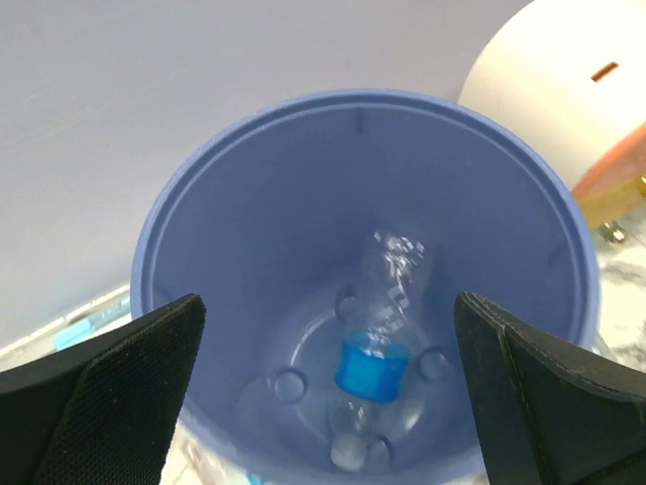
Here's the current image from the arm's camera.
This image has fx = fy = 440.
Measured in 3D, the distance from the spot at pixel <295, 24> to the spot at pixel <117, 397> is 39.9 centimetres.
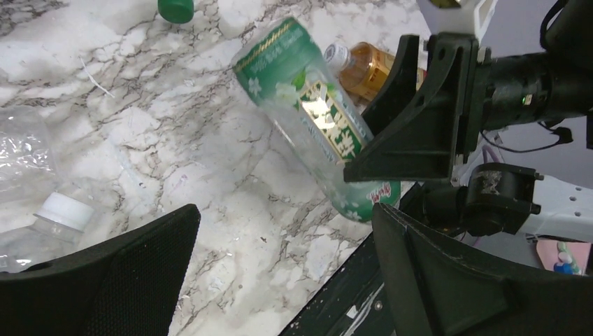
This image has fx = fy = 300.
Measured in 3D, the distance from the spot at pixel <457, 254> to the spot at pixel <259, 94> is 17.7 centimetres.
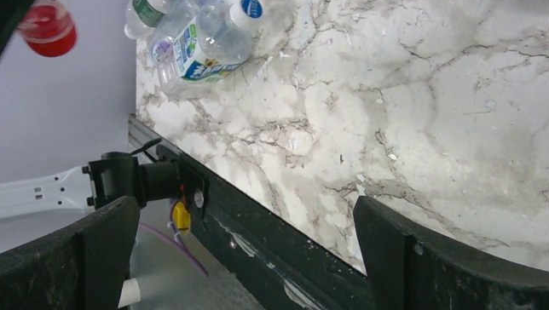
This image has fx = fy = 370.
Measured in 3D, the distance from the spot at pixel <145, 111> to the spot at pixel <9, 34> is 59.2 centimetres.
